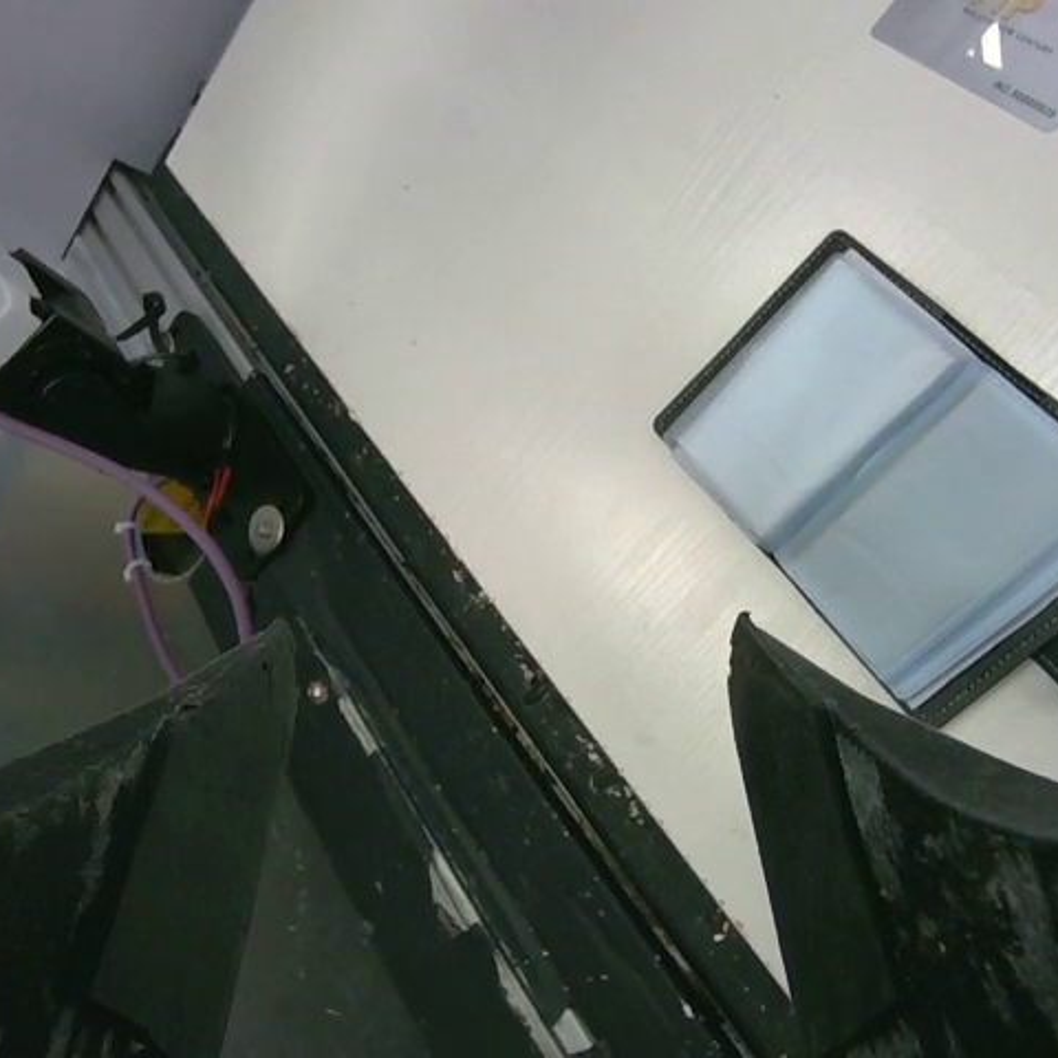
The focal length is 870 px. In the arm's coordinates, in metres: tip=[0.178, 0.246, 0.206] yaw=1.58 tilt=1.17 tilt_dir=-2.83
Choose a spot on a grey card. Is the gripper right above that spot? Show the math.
Grey card: pixel (1032, 56)
Where the gripper would land: (840, 677)
Error right in the image ≈ 0.085 m
Error up in the image ≈ 0.209 m
Image right, in the arm's axes = (cos(yaw), sin(yaw)) = (cos(1.58), sin(1.58)) = (-0.009, 1.000)
Image up, in the arm's axes = (-sin(yaw), cos(yaw)) = (-1.000, -0.009)
Move = error right × image right + error up × image up = 0.085 × (-0.009, 1.000) + 0.209 × (-1.000, -0.009) = (-0.210, 0.083) m
New position = tip + move = (0.178, 0.246) + (-0.210, 0.083) = (-0.032, 0.329) m
Length of the move = √((-0.210)² + 0.083²) = 0.226 m
Lined up (within 0.02 m)? 0.226 ≥ 0.02, so no
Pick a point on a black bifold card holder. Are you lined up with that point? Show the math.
Black bifold card holder: pixel (944, 512)
Where the gripper would land: (840, 677)
Error right in the image ≈ 0.041 m
Error up in the image ≈ 0.052 m
Image right, in the arm's axes = (cos(yaw), sin(yaw)) = (cos(1.58), sin(1.58)) = (-0.009, 1.000)
Image up, in the arm's axes = (-sin(yaw), cos(yaw)) = (-1.000, -0.009)
Move = error right × image right + error up × image up = 0.041 × (-0.009, 1.000) + 0.052 × (-1.000, -0.009) = (-0.052, 0.041) m
New position = tip + move = (0.178, 0.246) + (-0.052, 0.041) = (0.126, 0.287) m
Length of the move = √((-0.052)² + 0.041²) = 0.066 m
Lined up (within 0.02 m)? 0.066 ≥ 0.02, so no
